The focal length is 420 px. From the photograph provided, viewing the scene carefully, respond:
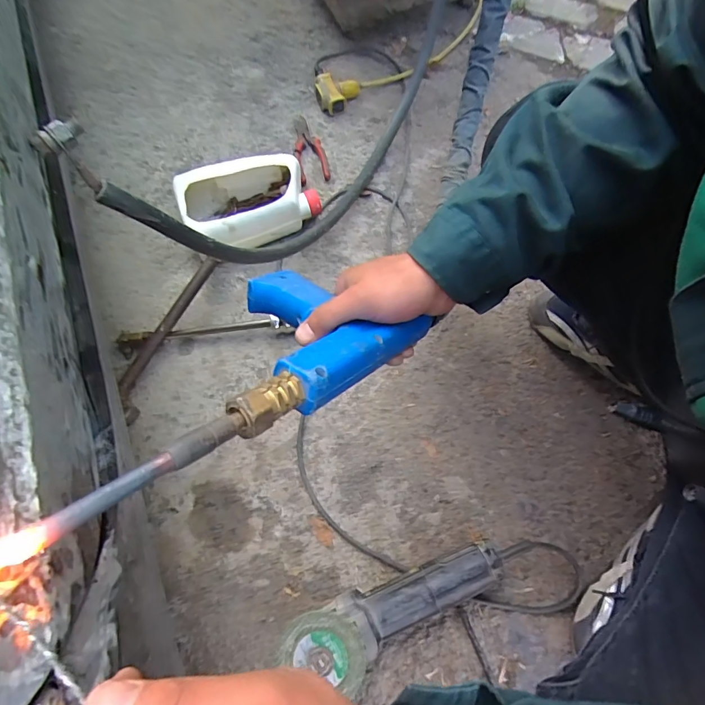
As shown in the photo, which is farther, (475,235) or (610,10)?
(610,10)

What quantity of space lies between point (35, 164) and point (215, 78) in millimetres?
746

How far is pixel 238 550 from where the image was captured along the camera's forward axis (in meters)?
0.59

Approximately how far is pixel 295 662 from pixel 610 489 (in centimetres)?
47.4

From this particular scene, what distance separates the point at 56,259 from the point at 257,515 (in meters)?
0.42

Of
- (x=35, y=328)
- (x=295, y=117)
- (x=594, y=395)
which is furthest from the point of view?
(x=295, y=117)

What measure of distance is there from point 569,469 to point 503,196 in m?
0.46

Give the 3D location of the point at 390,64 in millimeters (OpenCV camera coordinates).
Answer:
(85, -643, 940)

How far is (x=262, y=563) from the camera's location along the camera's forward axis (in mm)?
586

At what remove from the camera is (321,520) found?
23.54 inches

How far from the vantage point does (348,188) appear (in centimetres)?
81.0

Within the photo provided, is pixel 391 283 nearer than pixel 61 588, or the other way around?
pixel 61 588

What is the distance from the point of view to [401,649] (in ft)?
1.77

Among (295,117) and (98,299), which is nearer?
(98,299)

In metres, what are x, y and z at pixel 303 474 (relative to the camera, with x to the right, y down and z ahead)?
(-0.072, 0.180, 0.623)

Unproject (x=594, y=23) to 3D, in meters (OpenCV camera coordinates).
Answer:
(0.539, -0.732, 0.938)

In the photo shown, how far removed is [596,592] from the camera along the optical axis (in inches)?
20.57

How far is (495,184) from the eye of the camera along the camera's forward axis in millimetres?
318

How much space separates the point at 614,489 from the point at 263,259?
0.60 metres

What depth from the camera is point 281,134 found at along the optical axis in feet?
2.88

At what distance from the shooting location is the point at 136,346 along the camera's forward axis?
27.30 inches

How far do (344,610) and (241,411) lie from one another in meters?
0.37

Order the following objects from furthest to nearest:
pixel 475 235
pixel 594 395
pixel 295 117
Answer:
pixel 295 117
pixel 594 395
pixel 475 235
